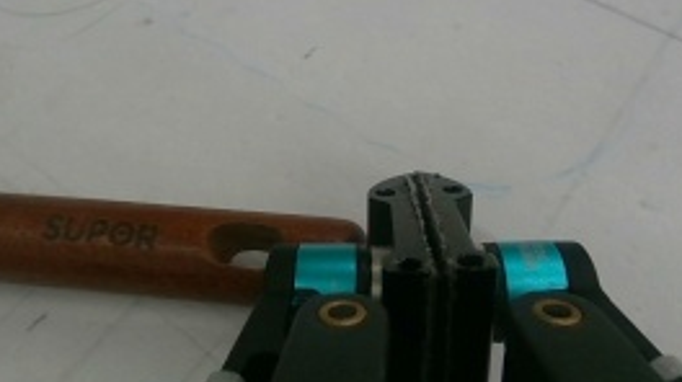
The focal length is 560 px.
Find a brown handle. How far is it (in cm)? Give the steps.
Position in the image: (58, 241)
Edge pixels: (79, 285), (86, 200)
Span in pixels = √((86 - 79)² + (285 - 200)²) = 85 px
Physical span ≈ 1.7 cm
Distance = focal length × physical span / span in pixels = 560 × 1.7 / 85 = 11.2 cm
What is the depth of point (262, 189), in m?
0.126
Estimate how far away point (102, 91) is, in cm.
14.1
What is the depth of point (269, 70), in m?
0.143
